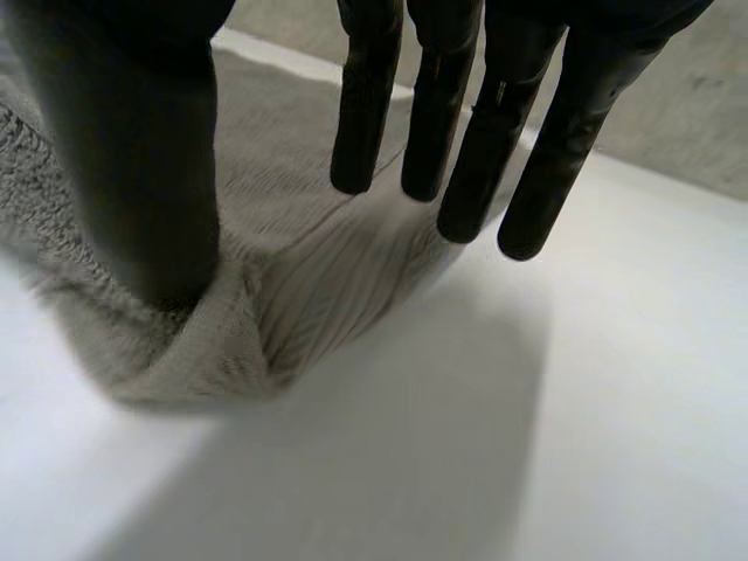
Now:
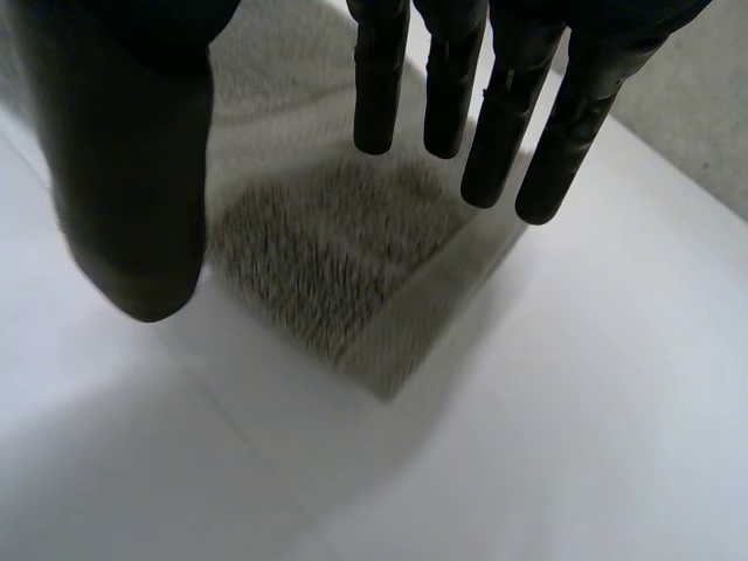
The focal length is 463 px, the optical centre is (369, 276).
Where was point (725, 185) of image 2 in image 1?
[666, 162]
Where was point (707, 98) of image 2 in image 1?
[626, 102]
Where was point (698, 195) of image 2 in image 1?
[653, 176]
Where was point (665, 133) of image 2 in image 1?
[604, 138]
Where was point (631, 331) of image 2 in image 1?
[684, 293]
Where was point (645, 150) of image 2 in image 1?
[597, 155]
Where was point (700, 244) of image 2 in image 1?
[681, 212]
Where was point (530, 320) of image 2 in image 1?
[615, 311]
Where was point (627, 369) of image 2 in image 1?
[701, 324]
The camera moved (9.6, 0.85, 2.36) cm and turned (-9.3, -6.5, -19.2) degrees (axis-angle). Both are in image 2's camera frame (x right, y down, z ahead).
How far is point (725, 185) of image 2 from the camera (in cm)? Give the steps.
Same point in image 1: (666, 162)
Lens distortion: small
Without the rotation = (666, 162) rotated by (9.3, 6.5, 19.2) degrees = (797, 196)
Disparity in x = 797 - 725 = 72 px
Pixels from centre = 797 - 369 = 428 px
Depth = (focal length * move right - pixels from centre * move ahead) / disparity = (463 * 9.6 - 428 * 2.36) / 72 = (4444.8 - 1010.08) / 72 = 3434.72 / 72 = 47.7 cm
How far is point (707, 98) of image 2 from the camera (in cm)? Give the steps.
Same point in image 1: (626, 102)
Lens distortion: small
Without the rotation = (626, 102) rotated by (9.3, 6.5, 19.2) degrees = (784, 114)
Disparity in x = 784 - 707 = 77 px
Pixels from centre = 784 - 369 = 415 px
Depth = (focal length * move right - pixels from centre * move ahead) / disparity = (463 * 9.6 - 415 * 2.36) / 77 = (4444.8 - 979.4) / 77 = 3465.4 / 77 = 45.0 cm
